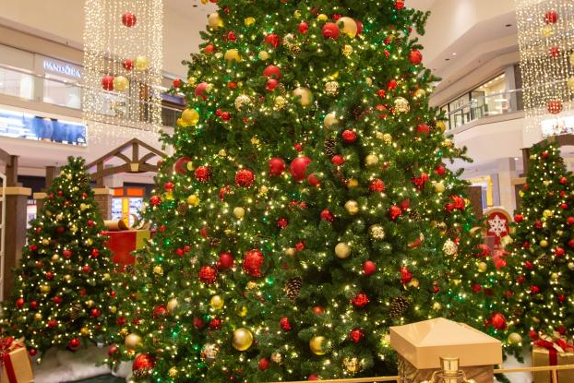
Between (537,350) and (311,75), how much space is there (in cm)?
335

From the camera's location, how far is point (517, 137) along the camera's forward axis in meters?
15.5

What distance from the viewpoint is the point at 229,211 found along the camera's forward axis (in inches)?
145

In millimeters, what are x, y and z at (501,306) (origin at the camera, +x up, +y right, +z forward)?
(-909, 1717, 4183)

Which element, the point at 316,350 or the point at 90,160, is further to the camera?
the point at 90,160

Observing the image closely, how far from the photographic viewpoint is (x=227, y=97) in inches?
151

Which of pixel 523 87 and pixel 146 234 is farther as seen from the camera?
pixel 523 87

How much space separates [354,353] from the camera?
108 inches

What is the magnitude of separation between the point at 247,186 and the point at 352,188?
1.04 meters

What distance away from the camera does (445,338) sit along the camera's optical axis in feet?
7.06

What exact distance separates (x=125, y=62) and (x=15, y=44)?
6224 millimetres

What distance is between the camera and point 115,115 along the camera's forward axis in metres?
12.0

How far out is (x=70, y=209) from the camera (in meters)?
5.52

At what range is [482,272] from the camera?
3694mm

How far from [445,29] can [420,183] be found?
1620cm

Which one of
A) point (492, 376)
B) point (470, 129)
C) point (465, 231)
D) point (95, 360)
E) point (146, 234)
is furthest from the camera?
point (470, 129)

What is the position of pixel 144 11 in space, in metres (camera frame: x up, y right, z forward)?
(5.44, -4.30, 14.96)

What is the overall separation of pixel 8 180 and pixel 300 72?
4783mm

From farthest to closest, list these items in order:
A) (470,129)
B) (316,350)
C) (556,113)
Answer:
(470,129) → (556,113) → (316,350)

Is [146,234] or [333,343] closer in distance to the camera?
[333,343]

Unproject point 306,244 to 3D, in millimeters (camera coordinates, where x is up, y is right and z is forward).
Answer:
(-279, 107, 2826)

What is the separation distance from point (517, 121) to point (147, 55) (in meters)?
11.4

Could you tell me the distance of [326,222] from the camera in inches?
110
